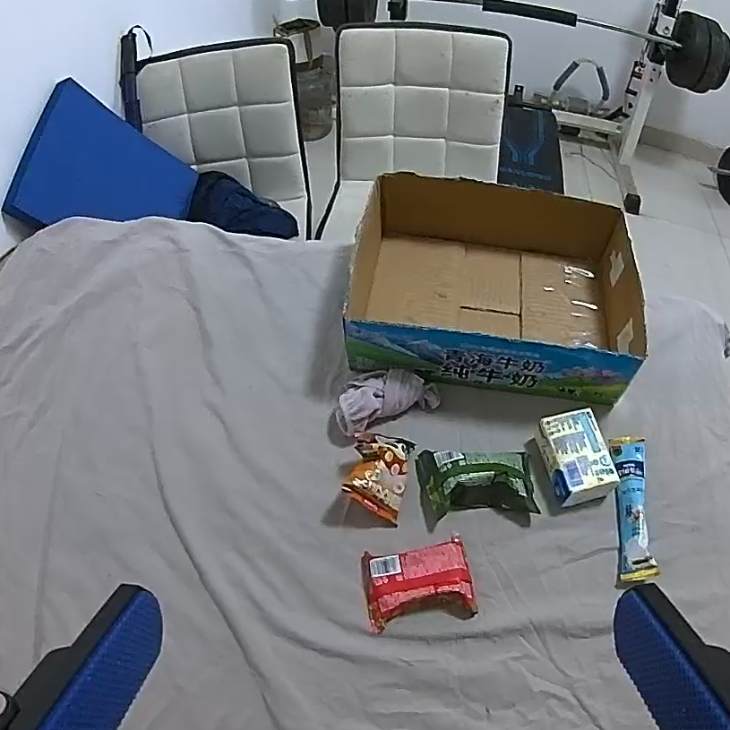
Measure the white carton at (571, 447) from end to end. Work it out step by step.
Actual span ≈ 10.1 cm
Opposite edges: (560, 414), (591, 501)
Apparent span = √((591 − 560)² + (501 − 414)²) = 92 px
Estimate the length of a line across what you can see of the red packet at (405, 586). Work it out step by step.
Actual span ≈ 10.5 cm
Opposite edges: (365, 594), (471, 575)
Apparent span = √((471 − 365)² + (594 − 575)²) = 108 px
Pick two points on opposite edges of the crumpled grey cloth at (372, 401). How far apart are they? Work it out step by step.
Actual span ≈ 10.8 cm
Opposite edges: (335, 416), (423, 381)
Apparent span = √((423 − 335)² + (416 − 381)²) = 95 px
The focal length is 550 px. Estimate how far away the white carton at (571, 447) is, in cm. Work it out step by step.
Depth = focal length × actual span / apparent span = 550 × 10.1 / 92 = 60.4 cm
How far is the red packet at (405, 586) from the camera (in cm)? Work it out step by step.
Depth = focal length × actual span / apparent span = 550 × 10.5 / 108 = 53.5 cm
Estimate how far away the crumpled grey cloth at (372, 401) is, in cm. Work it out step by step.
Depth = focal length × actual span / apparent span = 550 × 10.8 / 95 = 62.5 cm
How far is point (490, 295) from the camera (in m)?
0.699
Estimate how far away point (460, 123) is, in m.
1.140
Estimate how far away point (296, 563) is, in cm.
53.9
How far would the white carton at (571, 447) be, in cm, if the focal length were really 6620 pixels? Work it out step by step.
Depth = focal length × actual span / apparent span = 6620 × 10.1 / 92 = 726.8 cm
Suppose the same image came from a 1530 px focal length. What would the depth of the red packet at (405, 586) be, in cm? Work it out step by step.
Depth = focal length × actual span / apparent span = 1530 × 10.5 / 108 = 148.8 cm
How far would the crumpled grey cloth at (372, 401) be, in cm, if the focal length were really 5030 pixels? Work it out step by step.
Depth = focal length × actual span / apparent span = 5030 × 10.8 / 95 = 571.8 cm
